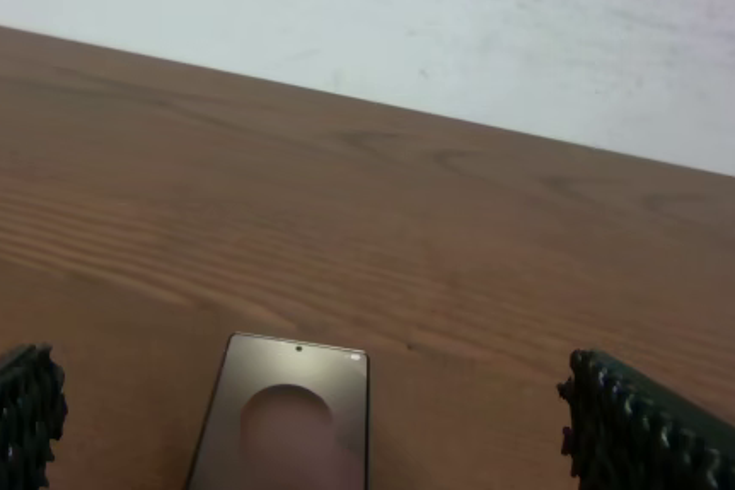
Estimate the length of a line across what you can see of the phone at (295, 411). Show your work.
Real span ≈ 7.9 cm
Edge pixels: (208, 411), (369, 411)
Apparent span = 369 − 208 = 161 px
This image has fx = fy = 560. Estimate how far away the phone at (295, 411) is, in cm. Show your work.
Distance from the camera = focal length × real span / apparent span = 560 × 7.9 / 161 = 27.5 cm
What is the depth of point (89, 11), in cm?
57.9
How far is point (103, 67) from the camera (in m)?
0.565
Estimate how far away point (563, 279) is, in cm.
39.7
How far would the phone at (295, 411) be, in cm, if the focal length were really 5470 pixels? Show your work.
Distance from the camera = focal length × real span / apparent span = 5470 × 7.9 / 161 = 268.4 cm
